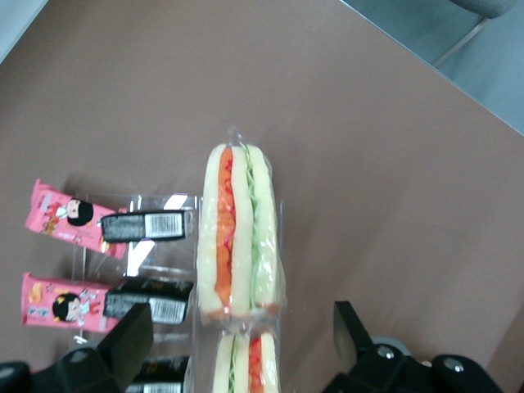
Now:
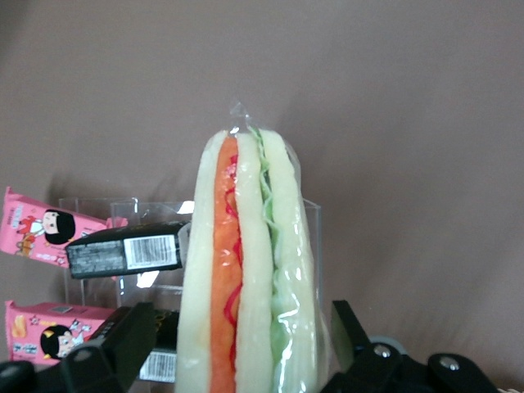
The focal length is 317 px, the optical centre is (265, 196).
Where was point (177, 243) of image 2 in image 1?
[183, 220]
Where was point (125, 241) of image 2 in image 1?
[146, 216]
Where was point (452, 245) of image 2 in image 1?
[385, 248]
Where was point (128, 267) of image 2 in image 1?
[146, 235]
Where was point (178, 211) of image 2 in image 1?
hidden
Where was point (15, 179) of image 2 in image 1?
[36, 175]
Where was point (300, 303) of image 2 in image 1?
[268, 239]
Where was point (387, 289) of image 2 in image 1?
[336, 281]
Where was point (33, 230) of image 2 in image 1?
[58, 214]
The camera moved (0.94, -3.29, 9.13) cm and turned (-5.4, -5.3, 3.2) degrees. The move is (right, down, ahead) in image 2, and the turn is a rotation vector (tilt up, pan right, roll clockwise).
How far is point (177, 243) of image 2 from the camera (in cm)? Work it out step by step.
In image 1: (183, 220)
Lens distortion: small
With the camera's turn undone = (183, 220) rotated by (5.4, 5.3, -3.2) degrees = (214, 194)
Shift in y = 194 − 243 = -49 px
Pixels from centre = 194 − 196 = -2 px
Depth = (focal length × move down − pixels from centre × move ahead) ÷ shift = (317 × (-3.29) − (-2) × 9.13) ÷ (-49) = (-1042.93 − (-18.26)) ÷ (-49) = -1024.67 ÷ (-49) = 20.9 cm
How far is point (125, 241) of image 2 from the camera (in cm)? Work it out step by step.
In image 1: (146, 216)
Lens distortion: small
With the camera's turn undone = (146, 216) rotated by (5.4, 5.3, -3.2) degrees = (179, 192)
Shift in x = 179 − 125 = 54 px
Pixels from centre = 179 − 265 = -86 px
Depth = (focal length × move right − pixels from centre × move ahead) ÷ shift = (317 × 0.94 − (-86) × 9.13) ÷ 54 = (297.98 − (-785.18)) ÷ 54 = 1083.16 ÷ 54 = 20.1 cm
